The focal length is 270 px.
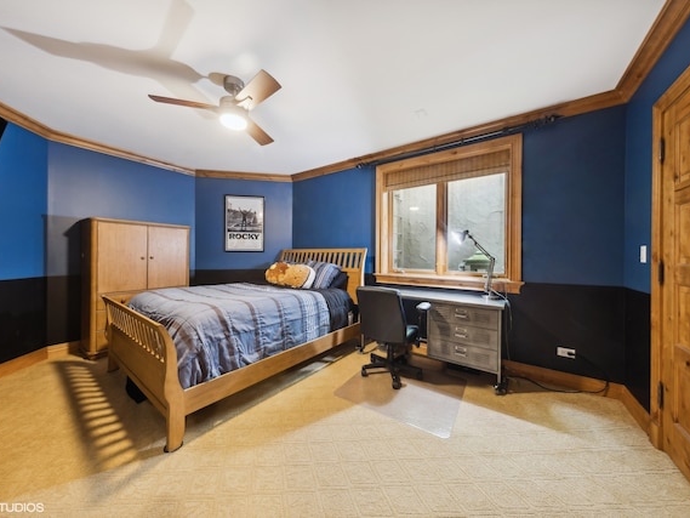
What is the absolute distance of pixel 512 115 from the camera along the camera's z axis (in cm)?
286

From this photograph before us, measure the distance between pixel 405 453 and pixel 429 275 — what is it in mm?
2109

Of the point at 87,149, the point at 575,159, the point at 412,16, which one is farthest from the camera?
the point at 87,149

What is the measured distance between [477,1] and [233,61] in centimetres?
159

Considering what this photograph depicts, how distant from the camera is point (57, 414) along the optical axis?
79.0 inches

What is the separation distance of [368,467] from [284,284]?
2.36 m

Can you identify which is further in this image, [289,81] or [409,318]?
[409,318]

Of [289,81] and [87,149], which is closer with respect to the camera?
[289,81]

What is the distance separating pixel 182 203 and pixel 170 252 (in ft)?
3.32

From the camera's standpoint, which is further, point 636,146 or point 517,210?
point 517,210

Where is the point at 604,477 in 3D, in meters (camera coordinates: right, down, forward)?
(1.44, 1.21, 1.61)

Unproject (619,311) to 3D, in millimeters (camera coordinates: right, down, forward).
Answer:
(2334, 445, 2477)

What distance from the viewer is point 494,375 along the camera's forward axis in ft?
9.43

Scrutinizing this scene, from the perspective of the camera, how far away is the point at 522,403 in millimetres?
2379

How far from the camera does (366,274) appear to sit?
3997 mm

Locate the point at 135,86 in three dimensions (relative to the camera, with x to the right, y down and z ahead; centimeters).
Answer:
(-179, -147, 225)

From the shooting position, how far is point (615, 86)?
7.82 ft

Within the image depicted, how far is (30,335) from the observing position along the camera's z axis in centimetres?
290

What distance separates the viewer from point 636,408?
218 centimetres

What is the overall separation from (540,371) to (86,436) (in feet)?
12.5

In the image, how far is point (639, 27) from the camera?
1.78 metres

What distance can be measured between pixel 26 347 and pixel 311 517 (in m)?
3.69

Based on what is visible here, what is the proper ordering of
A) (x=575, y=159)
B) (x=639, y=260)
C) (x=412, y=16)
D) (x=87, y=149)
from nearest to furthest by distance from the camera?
(x=412, y=16)
(x=639, y=260)
(x=575, y=159)
(x=87, y=149)
